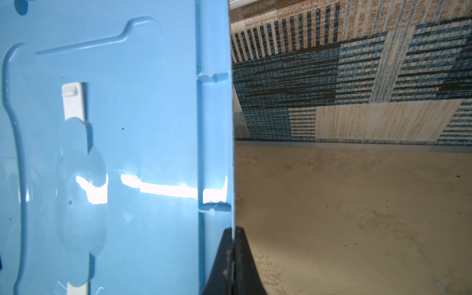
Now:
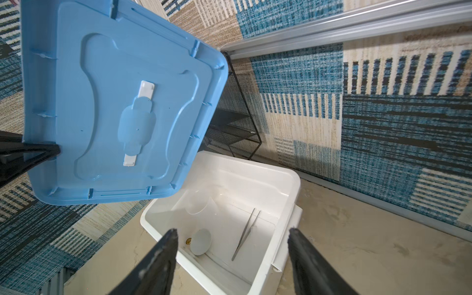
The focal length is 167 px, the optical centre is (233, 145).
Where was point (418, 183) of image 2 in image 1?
[290, 120]
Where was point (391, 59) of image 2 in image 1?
[243, 32]
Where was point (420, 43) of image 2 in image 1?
[253, 19]
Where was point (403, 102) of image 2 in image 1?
[261, 63]
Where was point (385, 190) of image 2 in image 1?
[277, 133]
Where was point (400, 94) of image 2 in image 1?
[258, 58]
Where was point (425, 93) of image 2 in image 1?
[269, 54]
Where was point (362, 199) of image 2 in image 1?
[266, 145]
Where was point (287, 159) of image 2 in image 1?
hidden
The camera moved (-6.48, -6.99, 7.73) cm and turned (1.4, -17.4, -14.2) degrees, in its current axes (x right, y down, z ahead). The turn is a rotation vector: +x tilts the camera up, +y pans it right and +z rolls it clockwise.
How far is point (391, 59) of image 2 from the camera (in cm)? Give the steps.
Match in image 1: (243, 32)
Lens distortion: small, but non-square pixels can throw off triangulation
Depth by eye ≈ 26.0 cm
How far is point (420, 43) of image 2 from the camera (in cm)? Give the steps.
Match in image 1: (253, 19)
Lens distortion: small, but non-square pixels can throw off triangulation
Depth by eye ≈ 23.0 cm
